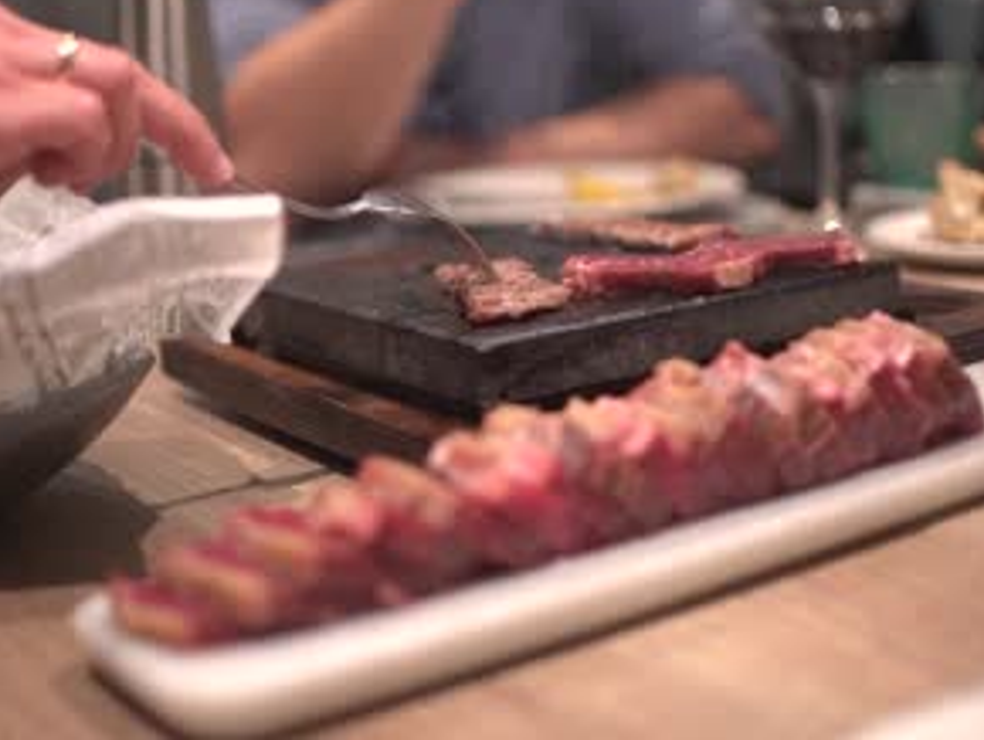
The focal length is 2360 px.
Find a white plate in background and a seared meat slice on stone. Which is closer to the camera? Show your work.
White plate in background: pixel (581, 191), depth: about 132.1 cm
Seared meat slice on stone: pixel (500, 290), depth: about 82.5 cm
Compare the depths: 82.5 < 132.1
Closer to the camera: seared meat slice on stone
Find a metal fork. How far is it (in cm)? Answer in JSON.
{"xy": [381, 208], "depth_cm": 85.8}
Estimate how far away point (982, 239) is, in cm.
105.8
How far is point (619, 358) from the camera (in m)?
0.808
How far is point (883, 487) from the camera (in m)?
0.717
